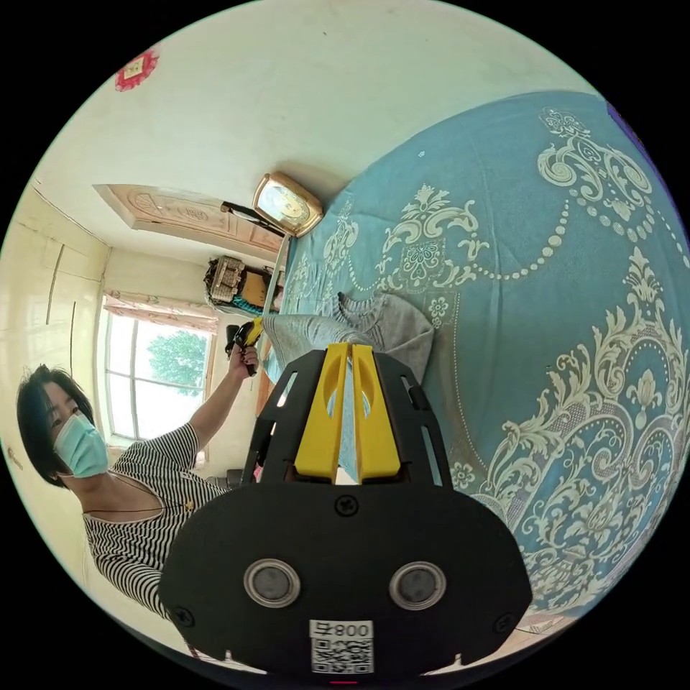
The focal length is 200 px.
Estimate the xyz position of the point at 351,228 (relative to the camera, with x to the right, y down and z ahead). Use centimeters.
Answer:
(1.8, -39.8, 59.2)

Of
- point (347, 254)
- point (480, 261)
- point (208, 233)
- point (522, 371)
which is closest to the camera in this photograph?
point (522, 371)

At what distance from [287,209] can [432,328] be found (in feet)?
3.291

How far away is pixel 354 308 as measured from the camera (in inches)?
19.69

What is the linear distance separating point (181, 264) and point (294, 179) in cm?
266.0

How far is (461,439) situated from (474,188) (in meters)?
0.418

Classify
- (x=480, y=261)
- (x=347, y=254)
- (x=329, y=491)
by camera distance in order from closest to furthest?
(x=329, y=491) < (x=480, y=261) < (x=347, y=254)

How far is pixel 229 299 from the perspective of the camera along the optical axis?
6.920ft

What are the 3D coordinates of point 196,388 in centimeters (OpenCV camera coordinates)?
(-248.6, 63.6, 274.5)

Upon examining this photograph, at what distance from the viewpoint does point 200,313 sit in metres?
2.419

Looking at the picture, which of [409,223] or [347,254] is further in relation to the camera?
[347,254]

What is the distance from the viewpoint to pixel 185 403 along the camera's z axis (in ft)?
8.769

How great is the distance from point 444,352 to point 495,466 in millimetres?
176

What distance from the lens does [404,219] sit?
39.1 cm

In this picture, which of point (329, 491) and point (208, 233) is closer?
point (329, 491)

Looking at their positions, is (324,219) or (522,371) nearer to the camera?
(522,371)

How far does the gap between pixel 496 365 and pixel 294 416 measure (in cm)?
25.3

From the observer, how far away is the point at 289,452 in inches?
2.45

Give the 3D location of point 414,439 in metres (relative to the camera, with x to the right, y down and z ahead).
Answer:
(0.025, 0.033, 0.067)

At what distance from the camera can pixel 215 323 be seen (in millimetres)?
2568

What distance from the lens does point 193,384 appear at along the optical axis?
270.6cm

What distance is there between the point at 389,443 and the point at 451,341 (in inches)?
10.11

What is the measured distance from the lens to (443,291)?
0.987 feet
